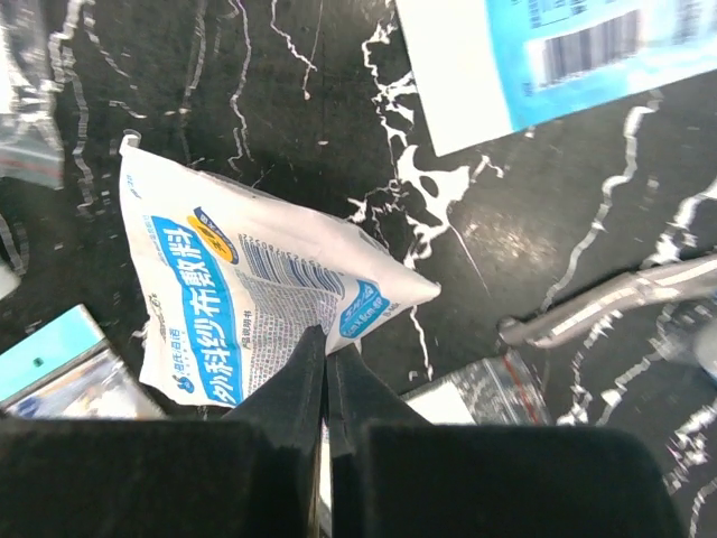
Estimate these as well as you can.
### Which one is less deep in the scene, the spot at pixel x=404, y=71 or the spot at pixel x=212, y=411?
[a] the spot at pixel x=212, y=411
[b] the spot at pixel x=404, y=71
[b] the spot at pixel x=404, y=71

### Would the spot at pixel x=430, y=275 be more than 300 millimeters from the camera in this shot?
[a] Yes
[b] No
[b] No

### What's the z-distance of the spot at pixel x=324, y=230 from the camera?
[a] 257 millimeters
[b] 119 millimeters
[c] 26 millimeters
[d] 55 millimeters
[b] 119 millimeters

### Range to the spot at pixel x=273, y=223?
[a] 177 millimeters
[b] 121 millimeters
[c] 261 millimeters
[b] 121 millimeters

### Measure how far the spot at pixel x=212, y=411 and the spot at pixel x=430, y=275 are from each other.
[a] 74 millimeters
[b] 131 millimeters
[b] 131 millimeters

